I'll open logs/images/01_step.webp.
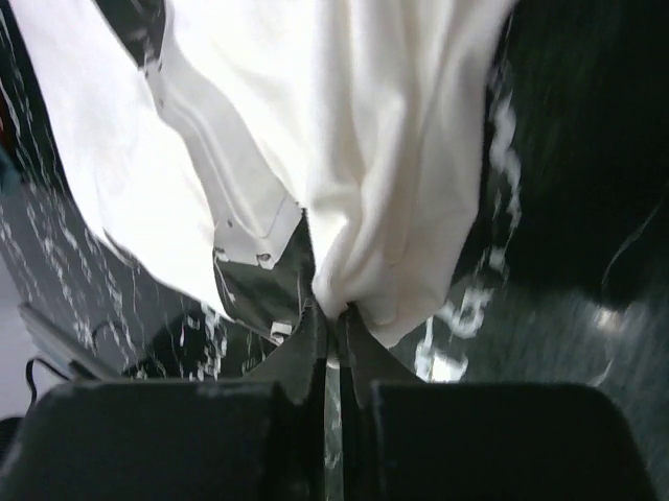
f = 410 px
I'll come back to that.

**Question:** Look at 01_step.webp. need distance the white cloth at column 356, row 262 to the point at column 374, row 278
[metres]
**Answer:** 0.008

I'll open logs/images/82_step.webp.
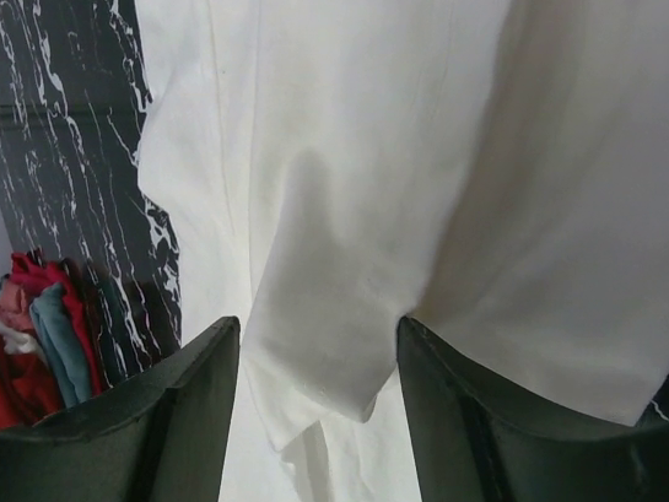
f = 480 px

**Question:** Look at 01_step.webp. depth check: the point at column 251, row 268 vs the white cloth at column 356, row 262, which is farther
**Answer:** point at column 251, row 268

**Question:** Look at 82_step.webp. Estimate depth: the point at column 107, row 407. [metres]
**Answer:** 0.078

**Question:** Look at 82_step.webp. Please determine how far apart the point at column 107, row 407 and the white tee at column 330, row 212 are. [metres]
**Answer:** 0.097

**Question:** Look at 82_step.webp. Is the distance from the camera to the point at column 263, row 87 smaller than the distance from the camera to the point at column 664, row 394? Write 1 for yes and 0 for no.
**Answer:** 0

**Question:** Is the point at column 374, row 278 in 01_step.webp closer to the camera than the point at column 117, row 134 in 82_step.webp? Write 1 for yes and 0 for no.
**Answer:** 1

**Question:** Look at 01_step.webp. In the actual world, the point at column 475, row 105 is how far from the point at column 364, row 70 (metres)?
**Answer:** 0.035

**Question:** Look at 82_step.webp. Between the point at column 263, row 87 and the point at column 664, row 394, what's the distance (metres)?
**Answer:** 0.149

